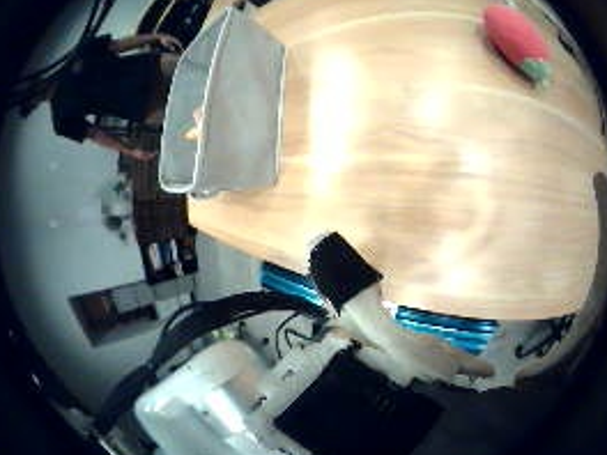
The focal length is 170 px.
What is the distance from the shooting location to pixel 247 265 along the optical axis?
167.2 centimetres

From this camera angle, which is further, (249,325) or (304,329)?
(249,325)

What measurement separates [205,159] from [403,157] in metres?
0.265

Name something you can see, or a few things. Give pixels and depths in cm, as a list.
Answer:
- container (226, 106): 19.3 cm

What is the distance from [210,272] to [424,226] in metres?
2.538

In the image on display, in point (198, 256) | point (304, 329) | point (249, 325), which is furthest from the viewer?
point (198, 256)

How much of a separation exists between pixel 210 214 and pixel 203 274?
2.347m

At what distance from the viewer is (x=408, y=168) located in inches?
7.89

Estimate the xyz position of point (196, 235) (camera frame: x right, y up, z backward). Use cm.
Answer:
(-154.1, -15.2, -226.1)

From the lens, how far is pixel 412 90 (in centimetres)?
16.7

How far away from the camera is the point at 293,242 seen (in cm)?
32.7

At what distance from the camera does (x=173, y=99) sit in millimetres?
270

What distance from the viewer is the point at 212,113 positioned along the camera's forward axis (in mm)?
181

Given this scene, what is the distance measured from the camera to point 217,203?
45.3 cm

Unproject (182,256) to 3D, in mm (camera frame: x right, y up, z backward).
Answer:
(-1806, -481, -2274)

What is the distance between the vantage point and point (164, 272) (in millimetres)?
2144

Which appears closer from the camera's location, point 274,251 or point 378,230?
point 378,230

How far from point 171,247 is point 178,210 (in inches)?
21.14
